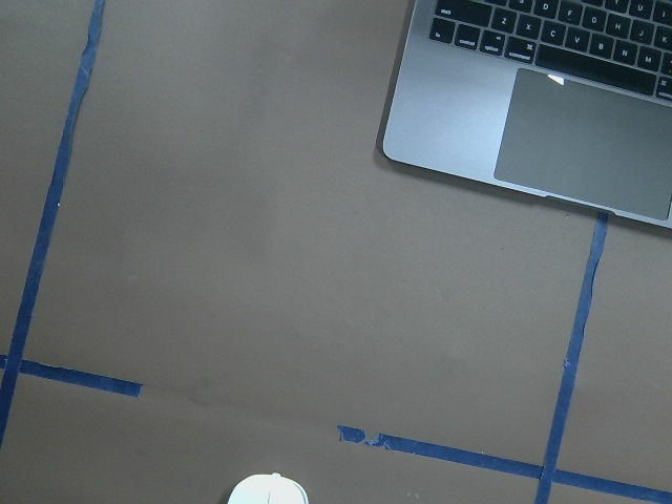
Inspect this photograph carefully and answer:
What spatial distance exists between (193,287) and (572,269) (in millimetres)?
281

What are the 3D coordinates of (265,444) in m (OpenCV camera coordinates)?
(-0.051, 0.137, 0.352)

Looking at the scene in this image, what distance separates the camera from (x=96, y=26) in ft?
1.162

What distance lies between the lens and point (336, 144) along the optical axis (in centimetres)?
36.0

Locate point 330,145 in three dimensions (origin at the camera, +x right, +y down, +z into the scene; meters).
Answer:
(-0.005, -0.081, 0.360)

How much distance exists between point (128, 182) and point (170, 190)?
0.031 metres

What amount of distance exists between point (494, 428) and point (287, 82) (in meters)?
0.298

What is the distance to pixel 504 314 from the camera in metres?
0.363

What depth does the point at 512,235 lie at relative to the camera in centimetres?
36.4

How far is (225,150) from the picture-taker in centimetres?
35.6

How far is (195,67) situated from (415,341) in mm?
257

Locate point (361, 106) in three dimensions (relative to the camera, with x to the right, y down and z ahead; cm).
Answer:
(1.9, -11.0, 36.2)

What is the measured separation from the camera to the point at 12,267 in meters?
0.347

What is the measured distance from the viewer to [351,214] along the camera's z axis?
14.15 inches

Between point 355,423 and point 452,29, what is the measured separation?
29.8 centimetres

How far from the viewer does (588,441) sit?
14.30 inches

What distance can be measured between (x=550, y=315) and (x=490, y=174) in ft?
0.374

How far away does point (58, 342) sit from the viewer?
1.139 ft
